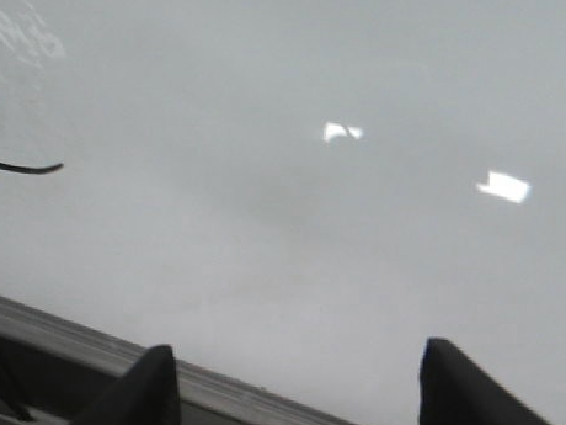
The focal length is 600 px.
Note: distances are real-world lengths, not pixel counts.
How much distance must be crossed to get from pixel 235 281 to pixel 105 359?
0.08 metres

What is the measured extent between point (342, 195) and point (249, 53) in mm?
76

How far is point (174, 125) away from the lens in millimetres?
285

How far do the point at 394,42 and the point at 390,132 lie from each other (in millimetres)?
38

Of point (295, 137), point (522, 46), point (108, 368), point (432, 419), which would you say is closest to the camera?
point (432, 419)

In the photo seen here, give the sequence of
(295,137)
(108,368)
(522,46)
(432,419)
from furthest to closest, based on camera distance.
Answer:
1. (108,368)
2. (295,137)
3. (522,46)
4. (432,419)

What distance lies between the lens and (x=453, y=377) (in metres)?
0.10

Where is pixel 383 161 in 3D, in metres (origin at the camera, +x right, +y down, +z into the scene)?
(0.045, -0.023, 0.268)

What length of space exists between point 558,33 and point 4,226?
0.900ft

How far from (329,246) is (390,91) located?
7.7cm

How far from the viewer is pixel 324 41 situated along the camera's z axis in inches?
10.23

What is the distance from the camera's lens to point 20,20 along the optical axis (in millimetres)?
287

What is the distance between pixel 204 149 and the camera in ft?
0.94

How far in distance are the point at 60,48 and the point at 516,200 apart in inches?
8.58

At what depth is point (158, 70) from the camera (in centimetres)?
28.0

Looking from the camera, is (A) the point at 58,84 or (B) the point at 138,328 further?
(B) the point at 138,328

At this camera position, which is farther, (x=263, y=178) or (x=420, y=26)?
(x=263, y=178)

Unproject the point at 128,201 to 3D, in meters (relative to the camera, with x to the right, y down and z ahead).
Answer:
(-0.076, -0.005, 0.299)

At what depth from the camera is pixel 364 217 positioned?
276 millimetres

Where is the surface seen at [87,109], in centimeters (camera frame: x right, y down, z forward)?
(-9.2, -4.9, 29.2)

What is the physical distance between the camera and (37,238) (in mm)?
313

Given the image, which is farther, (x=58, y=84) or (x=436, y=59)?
(x=58, y=84)

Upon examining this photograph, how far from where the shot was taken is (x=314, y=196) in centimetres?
27.9
